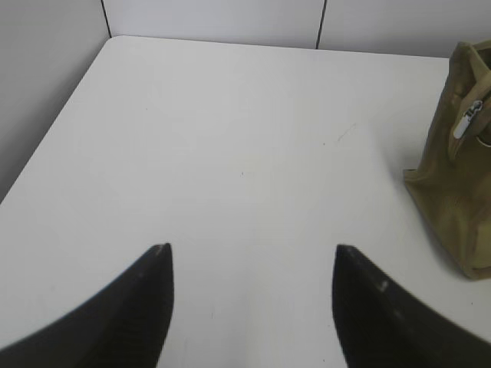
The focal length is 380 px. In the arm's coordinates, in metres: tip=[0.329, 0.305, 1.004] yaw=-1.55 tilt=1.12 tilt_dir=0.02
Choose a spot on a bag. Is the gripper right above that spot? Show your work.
Bag: at (449, 187)
Going straight down, the gripper lands: below the image
Gap right in the image ≈ 0.220 m
Gap up in the image ≈ 0.216 m
Image right, in the arm's axes = (cos(yaw), sin(yaw)) = (cos(-1.55), sin(-1.55)) = (0.021, -1.000)
Image up, in the arm's axes = (-sin(yaw), cos(yaw)) = (1.000, 0.021)
Move = gap right × image right + gap up × image up = 0.220 × (0.021, -1.000) + 0.216 × (1.000, 0.021) = (0.221, -0.215) m
Target = tip + move = (0.329, 0.305) + (0.221, -0.215) = (0.550, 0.090) m
Length of the move = √(0.221² + (-0.215)²) = 0.308 m
Lined up (within 0.02 m)? 0.308 ≥ 0.02, so no
